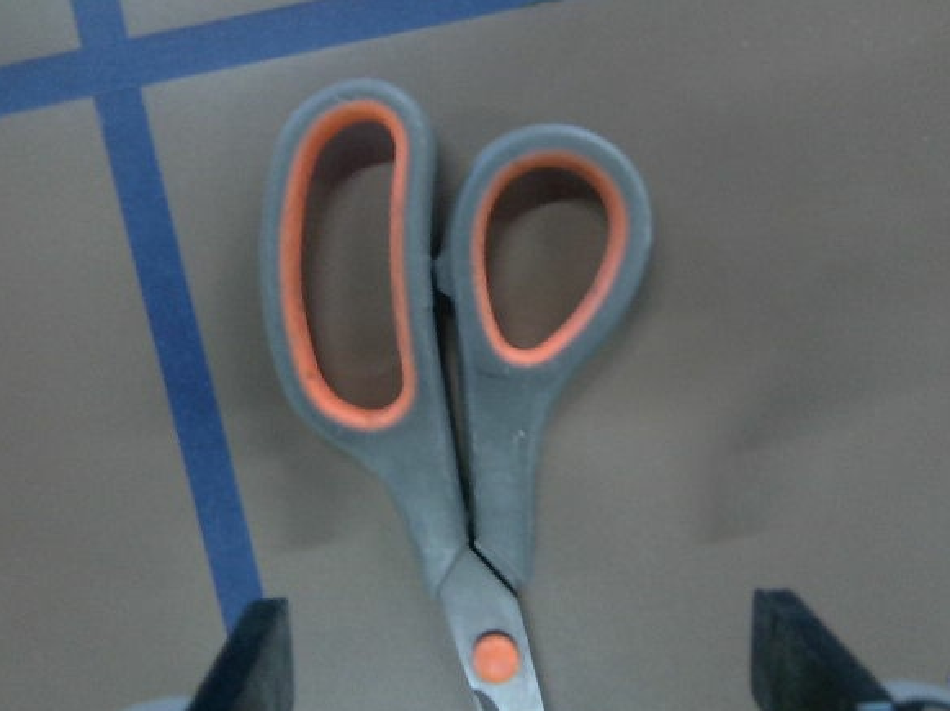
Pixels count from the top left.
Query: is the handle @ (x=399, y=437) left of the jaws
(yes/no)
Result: yes
